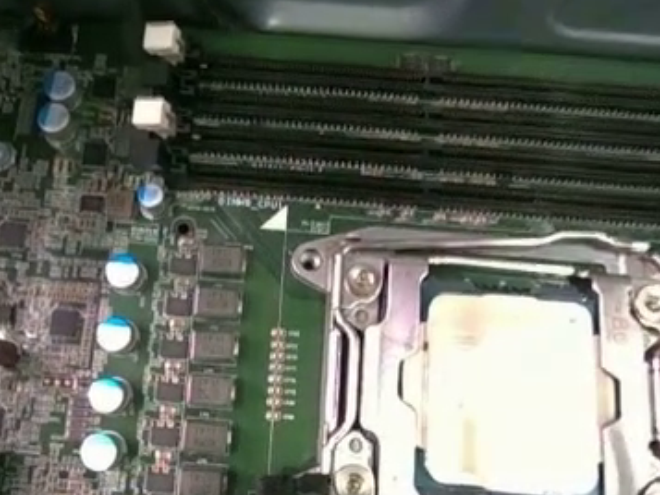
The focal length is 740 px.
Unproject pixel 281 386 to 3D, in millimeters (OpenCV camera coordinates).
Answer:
(-12, 33, 176)

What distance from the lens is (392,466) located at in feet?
0.553

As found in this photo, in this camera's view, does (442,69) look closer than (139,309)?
No

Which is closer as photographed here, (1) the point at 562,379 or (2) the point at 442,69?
(1) the point at 562,379

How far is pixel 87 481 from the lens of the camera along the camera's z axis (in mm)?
167

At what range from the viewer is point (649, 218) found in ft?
0.633

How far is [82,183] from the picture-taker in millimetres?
183

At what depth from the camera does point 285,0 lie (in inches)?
7.58

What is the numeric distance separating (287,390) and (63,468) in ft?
0.181

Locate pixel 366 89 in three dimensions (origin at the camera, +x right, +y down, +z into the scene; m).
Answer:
(0.010, -0.042, 0.194)

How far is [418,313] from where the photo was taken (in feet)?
0.580

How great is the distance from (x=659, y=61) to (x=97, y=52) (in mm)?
152

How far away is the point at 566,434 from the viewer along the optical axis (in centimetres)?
17.3

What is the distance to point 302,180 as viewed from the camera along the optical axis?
0.613 ft

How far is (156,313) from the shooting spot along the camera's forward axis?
177 millimetres

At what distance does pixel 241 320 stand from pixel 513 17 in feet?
0.340

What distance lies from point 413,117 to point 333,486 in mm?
94

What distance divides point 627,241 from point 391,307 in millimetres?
63

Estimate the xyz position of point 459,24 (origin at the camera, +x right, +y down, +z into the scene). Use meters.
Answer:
(0.034, -0.059, 0.196)
